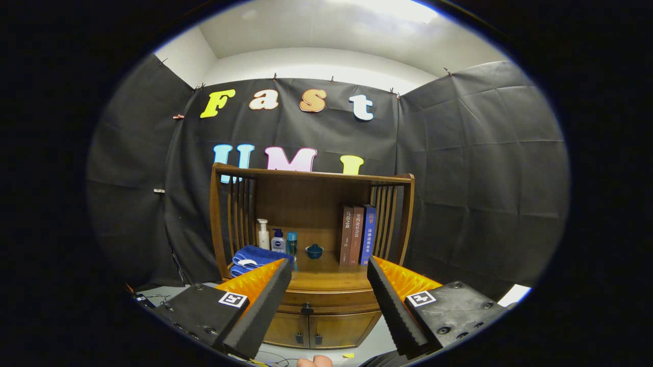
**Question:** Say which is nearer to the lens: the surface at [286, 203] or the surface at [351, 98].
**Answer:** surface at [286, 203]

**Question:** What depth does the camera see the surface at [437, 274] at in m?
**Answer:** 0.719

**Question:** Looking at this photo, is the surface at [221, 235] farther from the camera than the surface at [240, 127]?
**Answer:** no

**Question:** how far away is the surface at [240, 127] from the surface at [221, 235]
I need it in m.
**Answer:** 0.980

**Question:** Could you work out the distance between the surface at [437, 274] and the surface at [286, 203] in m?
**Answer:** 0.984

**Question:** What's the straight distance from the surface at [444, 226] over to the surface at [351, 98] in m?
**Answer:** 1.251

